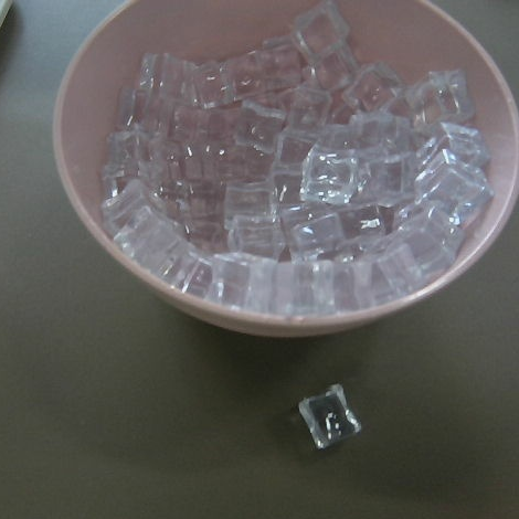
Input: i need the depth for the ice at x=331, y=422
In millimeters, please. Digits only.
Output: 246
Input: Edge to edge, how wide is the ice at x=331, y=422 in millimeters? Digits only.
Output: 22
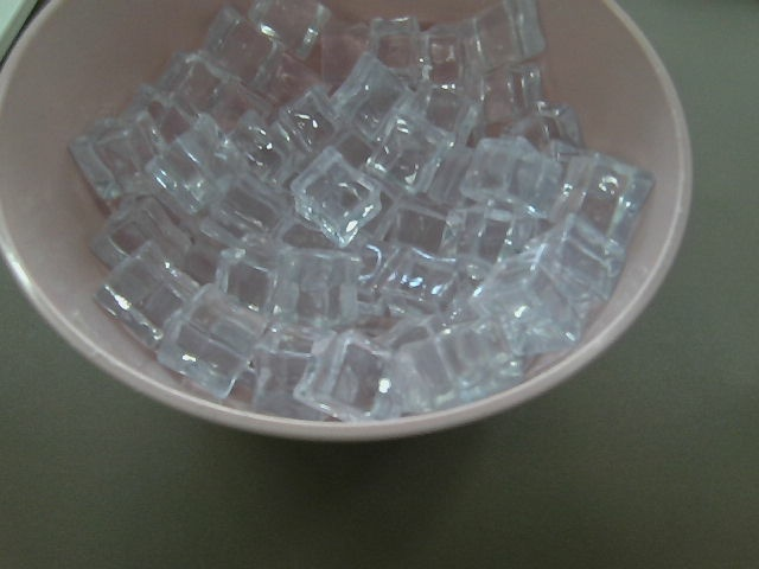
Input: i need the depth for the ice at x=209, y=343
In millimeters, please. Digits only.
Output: 167
